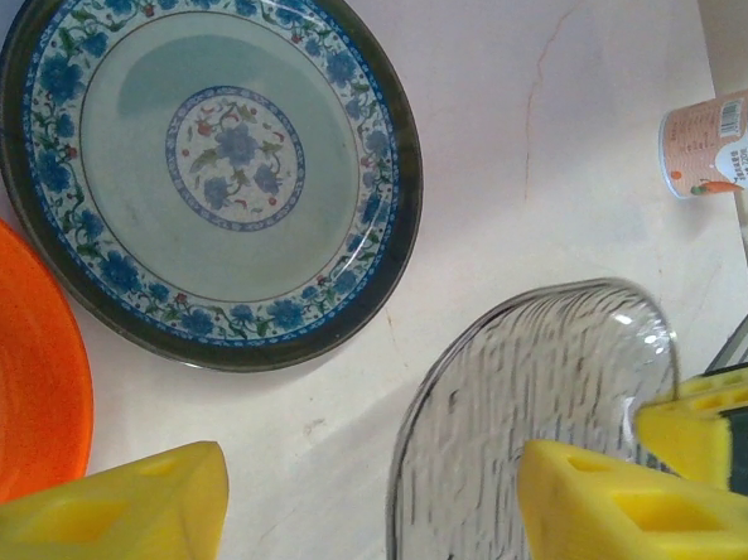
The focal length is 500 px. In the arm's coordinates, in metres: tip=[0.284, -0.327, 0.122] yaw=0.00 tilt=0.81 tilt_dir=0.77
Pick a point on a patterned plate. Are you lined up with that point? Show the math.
Patterned plate: at (207, 143)
Spot straight below the gripper: (197, 401)
Gap right in the picture: about 0.000 m
Gap up in the picture: about 0.091 m
Picture right, in the arm's axes = (cos(yaw), sin(yaw)) = (cos(0.00), sin(0.00)) = (1.000, 0.000)
Picture up, in the arm's axes = (-sin(yaw), cos(yaw)) = (0.000, 1.000)
Move = gap right * picture right + gap up * picture up = 0.000 * (1.000, 0.000) + 0.091 * (0.000, 1.000) = (0.000, 0.091) m
Target = tip + move = (0.284, -0.327) + (0.000, 0.091) = (0.284, -0.236) m
Distance to move = sqrt(0.000^2 + 0.091^2) = 0.091 m
Lined up (within 0.02 m)? 0.091 >= 0.02, so no
